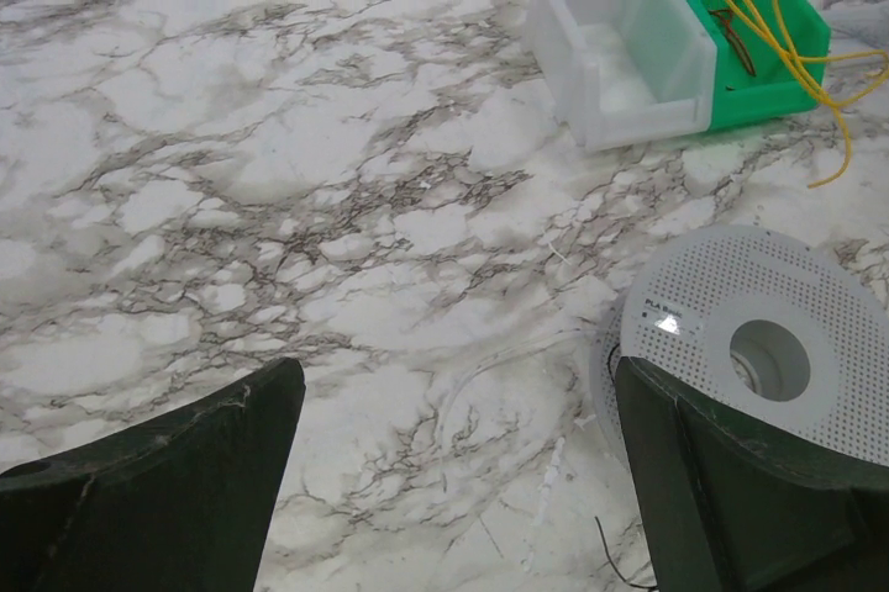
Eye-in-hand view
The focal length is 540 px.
Which half of the photo would you search to find the perforated white spool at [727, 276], left or right? -> Right
Which way, right or left, should you tell someone standing in front of the camera and facing it to turn so the perforated white spool is straight ahead? -> Left
To slide the white bin at [626, 117] to the nearest side edge of the photo, which way should it move, right or left? -> Right
